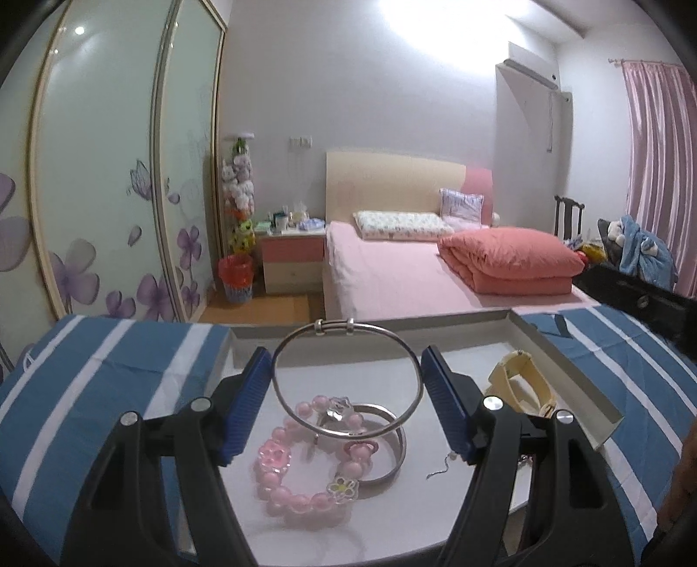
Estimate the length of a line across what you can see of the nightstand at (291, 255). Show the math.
True size ≈ 46.3 cm
Endpoints: (291, 229), (293, 293)
Size in the image = sqrt((293 - 291)^2 + (293 - 229)^2) = 64 px
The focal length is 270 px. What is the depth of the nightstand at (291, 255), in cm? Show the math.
Distance from the camera = focal length * true size / size in the image = 270 * 46.3 / 64 = 195.3 cm
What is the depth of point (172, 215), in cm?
121.7
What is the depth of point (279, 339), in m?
0.247
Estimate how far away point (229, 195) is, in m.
1.726
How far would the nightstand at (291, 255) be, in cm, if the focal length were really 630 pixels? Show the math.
Distance from the camera = focal length * true size / size in the image = 630 * 46.3 / 64 = 455.8 cm
